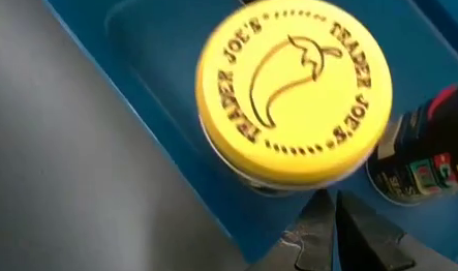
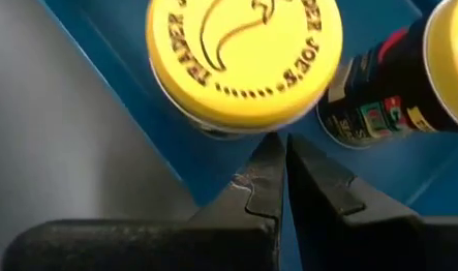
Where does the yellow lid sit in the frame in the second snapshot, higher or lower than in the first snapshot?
Higher.

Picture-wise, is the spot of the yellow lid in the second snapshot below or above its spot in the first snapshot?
Above.

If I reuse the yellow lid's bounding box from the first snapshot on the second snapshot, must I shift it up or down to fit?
Up.

